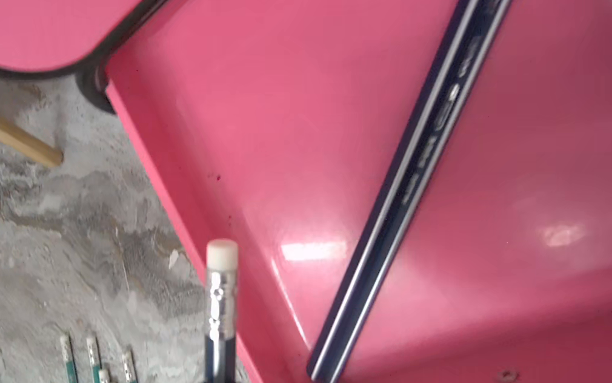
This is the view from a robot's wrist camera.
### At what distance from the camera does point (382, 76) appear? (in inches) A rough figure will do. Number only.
7

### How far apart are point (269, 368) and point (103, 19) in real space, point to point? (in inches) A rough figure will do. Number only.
6

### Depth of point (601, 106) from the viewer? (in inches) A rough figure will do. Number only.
6

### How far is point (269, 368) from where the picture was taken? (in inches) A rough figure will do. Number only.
7

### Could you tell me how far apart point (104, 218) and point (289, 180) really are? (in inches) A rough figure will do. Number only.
8

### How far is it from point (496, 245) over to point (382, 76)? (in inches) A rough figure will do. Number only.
3

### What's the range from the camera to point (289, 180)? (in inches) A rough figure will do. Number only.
7

